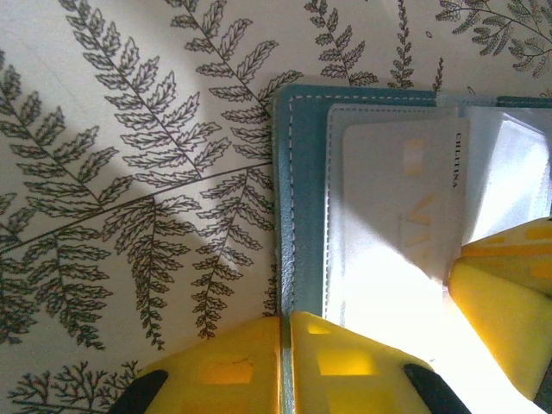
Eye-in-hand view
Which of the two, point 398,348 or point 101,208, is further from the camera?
Point 398,348.
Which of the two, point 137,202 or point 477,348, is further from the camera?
Point 477,348.
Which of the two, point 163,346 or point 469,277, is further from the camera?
Point 469,277.
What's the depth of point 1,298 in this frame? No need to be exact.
6 cm.
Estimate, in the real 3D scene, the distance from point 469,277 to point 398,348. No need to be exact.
4 cm.
